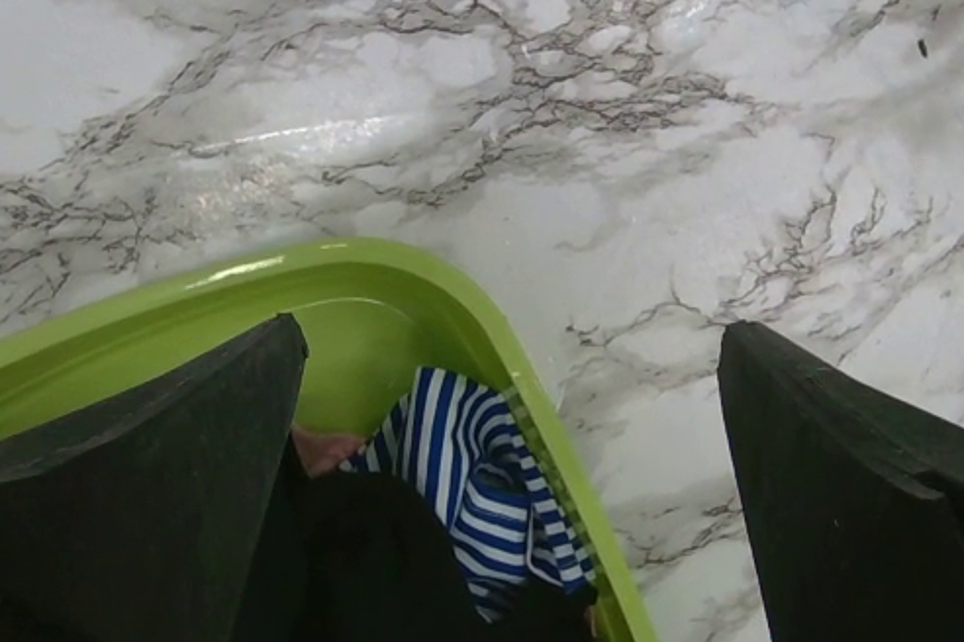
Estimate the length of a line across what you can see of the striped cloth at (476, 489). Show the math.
Actual size ≈ 10.3 cm
Opposite edges: (395, 405), (573, 590)
Size in pixels = √((573 - 395)² + (590 - 405)²) = 257 px
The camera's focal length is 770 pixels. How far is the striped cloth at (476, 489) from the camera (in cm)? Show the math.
Distance from the camera = focal length × actual size / size in pixels = 770 × 10.3 / 257 = 30.9 cm
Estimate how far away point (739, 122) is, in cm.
36.4
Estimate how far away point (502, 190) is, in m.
0.34
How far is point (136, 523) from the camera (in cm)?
8.8
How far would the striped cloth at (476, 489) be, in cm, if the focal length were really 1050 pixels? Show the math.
Distance from the camera = focal length × actual size / size in pixels = 1050 × 10.3 / 257 = 42.1 cm
